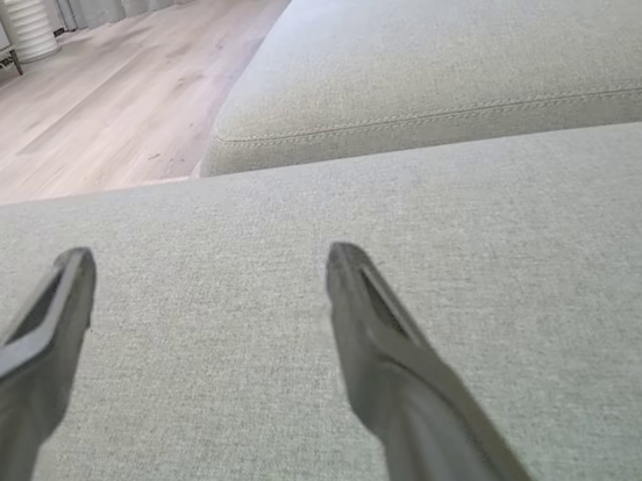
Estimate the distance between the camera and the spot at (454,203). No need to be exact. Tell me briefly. 0.31 m from the camera.
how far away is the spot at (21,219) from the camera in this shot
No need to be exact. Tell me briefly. 0.41 m or so.
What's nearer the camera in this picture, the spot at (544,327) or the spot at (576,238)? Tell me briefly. Looks like the spot at (544,327).
